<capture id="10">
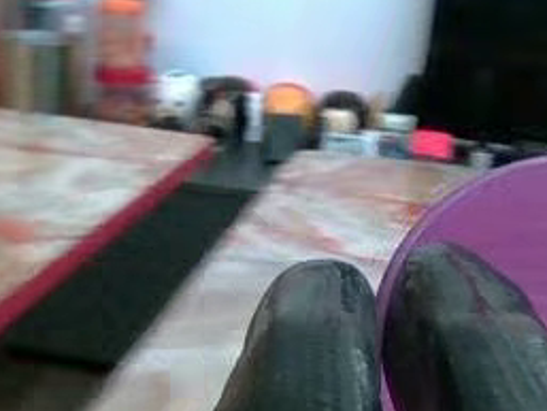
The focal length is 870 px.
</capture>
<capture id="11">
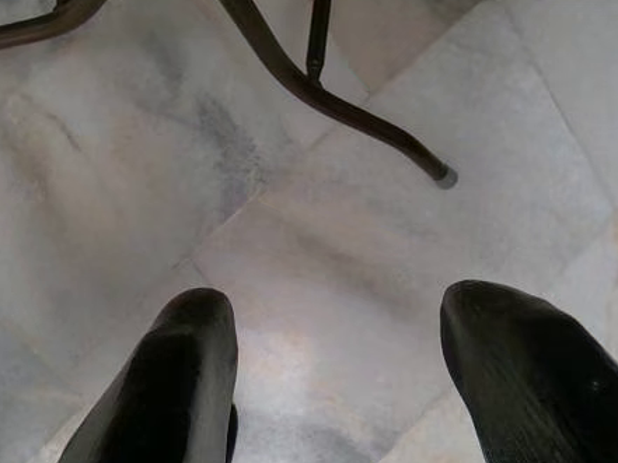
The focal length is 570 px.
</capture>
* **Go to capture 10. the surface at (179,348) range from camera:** 18.9 inches.
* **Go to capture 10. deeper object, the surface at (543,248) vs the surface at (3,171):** The surface at (3,171).
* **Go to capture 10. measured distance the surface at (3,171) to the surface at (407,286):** 30.4 inches.
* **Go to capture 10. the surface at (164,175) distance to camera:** 33.3 inches.
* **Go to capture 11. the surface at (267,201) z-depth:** 26.9 inches.
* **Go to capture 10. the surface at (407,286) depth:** 3.8 inches.
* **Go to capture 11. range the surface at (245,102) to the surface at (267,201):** 5.0 inches.
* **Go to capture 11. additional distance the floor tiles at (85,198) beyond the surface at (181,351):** 22.7 inches.
